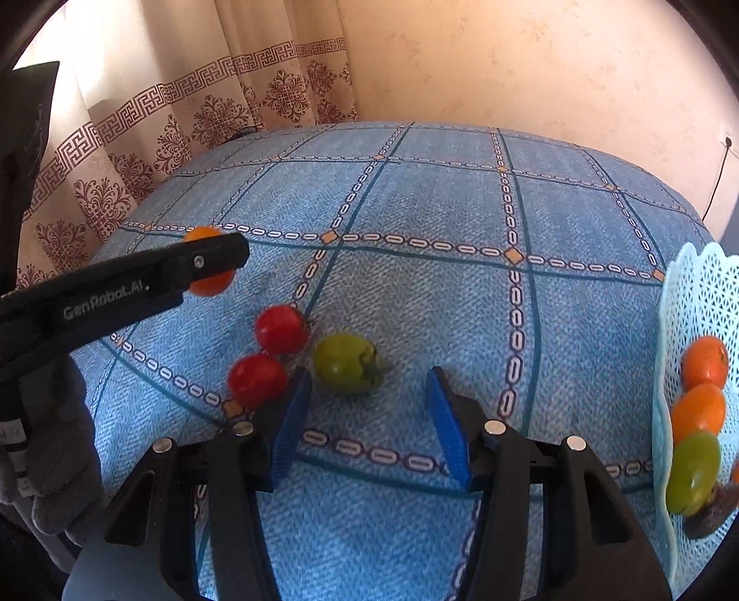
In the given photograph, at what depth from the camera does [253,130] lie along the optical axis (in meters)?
0.468

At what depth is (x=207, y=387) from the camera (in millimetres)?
138

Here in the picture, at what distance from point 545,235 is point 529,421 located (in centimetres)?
13.2

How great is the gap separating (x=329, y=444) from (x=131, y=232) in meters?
0.358

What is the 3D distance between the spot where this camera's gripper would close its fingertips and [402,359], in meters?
0.019

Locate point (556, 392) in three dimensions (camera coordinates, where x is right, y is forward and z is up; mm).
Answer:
(90, 108, -42)

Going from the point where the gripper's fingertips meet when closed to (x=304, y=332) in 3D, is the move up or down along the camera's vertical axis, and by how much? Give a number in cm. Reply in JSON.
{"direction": "up", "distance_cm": 2.2}

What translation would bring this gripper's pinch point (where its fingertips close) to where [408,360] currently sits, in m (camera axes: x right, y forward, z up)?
(0.019, 0.005, 0.009)

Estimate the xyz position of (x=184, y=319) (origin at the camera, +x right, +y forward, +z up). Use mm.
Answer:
(-126, 168, -11)

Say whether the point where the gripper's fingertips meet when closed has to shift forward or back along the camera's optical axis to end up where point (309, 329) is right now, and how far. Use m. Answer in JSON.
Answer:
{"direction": "forward", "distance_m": 0.024}

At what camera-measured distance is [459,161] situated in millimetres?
250

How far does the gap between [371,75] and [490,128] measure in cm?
70.6

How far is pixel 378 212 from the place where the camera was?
20.6 centimetres

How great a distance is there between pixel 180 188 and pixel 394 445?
16.05 inches

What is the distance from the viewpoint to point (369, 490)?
0.327 feet

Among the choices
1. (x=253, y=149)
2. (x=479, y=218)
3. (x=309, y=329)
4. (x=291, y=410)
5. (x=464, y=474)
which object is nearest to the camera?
(x=464, y=474)

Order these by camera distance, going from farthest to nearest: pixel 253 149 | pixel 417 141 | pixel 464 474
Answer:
pixel 253 149 → pixel 417 141 → pixel 464 474

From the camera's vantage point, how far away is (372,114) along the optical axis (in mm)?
874

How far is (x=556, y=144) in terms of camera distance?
0.277 metres

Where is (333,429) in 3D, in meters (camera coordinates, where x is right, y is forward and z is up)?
(-0.015, 0.119, -0.057)

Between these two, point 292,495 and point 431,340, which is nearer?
point 292,495

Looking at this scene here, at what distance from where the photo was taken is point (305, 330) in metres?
0.139

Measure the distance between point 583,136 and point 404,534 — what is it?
3.568 ft

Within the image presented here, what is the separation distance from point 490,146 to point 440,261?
0.215 metres

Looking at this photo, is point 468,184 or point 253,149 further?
point 253,149

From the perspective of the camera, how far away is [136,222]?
0.278 metres

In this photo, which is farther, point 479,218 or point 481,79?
point 481,79
